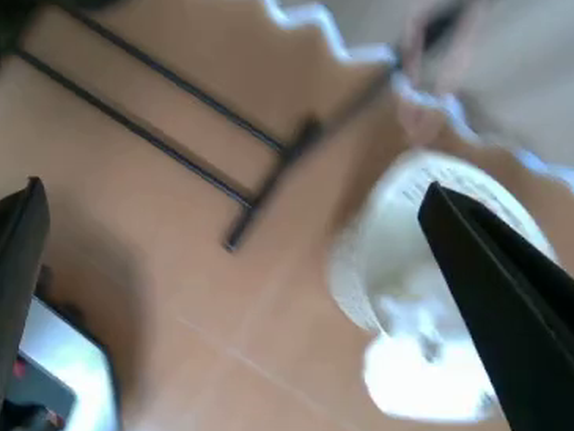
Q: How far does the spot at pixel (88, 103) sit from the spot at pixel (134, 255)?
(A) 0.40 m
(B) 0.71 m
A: A
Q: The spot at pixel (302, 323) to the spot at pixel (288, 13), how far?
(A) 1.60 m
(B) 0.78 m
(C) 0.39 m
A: B
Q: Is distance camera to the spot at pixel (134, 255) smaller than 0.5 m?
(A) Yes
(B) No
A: B
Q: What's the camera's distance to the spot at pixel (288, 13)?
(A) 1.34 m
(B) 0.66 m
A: A
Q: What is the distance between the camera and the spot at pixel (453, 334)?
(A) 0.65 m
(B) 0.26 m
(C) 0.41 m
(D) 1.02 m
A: D
